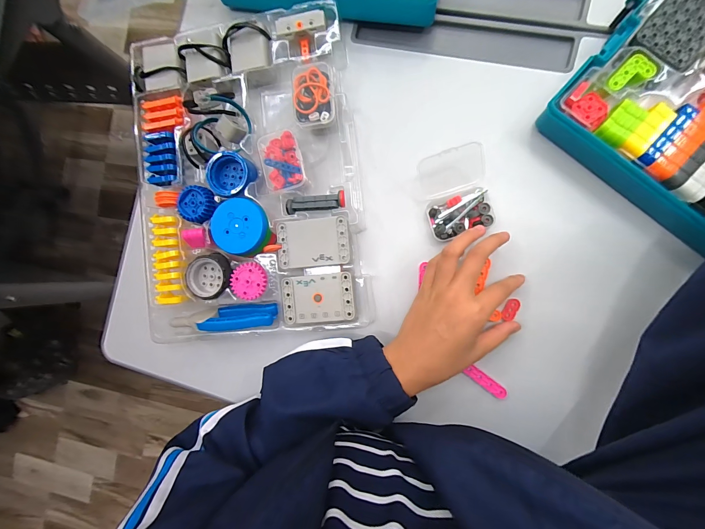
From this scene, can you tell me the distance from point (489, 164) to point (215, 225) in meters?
0.306

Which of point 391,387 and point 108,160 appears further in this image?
point 108,160

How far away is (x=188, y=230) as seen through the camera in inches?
13.59

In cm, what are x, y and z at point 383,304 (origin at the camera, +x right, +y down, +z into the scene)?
(3.5, 4.5, 34.8)

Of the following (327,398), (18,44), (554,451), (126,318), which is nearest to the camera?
(327,398)

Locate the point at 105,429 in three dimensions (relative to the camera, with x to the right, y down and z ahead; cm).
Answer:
(-83.7, 55.8, 105.2)

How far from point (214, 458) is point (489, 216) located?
35.7 centimetres

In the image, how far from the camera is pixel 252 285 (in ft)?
1.088

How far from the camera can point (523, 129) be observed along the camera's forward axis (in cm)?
32.9

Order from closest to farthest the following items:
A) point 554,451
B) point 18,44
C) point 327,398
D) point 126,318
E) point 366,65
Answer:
point 327,398, point 554,451, point 366,65, point 126,318, point 18,44

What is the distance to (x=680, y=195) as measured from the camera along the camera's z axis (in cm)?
27.4

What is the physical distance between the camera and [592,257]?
1.049 ft

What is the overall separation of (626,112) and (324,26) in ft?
1.004

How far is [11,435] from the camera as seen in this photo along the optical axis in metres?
1.148

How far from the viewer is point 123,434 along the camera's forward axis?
1.070 meters

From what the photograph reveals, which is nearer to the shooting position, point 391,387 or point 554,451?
point 391,387

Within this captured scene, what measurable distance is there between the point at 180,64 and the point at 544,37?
41.0 centimetres

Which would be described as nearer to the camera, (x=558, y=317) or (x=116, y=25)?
(x=558, y=317)

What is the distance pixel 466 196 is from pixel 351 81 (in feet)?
0.615

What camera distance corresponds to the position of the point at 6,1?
1.898ft

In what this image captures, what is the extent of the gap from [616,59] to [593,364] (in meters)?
0.291

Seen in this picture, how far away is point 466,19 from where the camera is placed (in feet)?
1.156

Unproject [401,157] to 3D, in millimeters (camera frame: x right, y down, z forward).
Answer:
(56, -121, 352)
